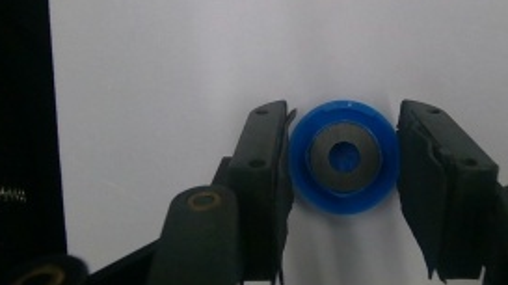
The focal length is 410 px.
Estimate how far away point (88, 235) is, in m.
0.112
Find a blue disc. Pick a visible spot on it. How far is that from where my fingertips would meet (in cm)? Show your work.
Where the fingertips would meet: at (340, 131), depth ≈ 11.2 cm
Blue disc: at (343, 140), depth ≈ 8.8 cm
Forward = object depth - fingertip depth = 8.8 - 11.2 = -2.4 cm
Right of the fingertips ≈ -0.1 cm
Down from the fingertips ≈ 0.1 cm
Total distance = √(forward² + right² + down²) = √((-2.4)² + (-0.1)² + 0.1²) = 2.4 cm
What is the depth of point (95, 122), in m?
0.116
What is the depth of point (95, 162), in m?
0.114
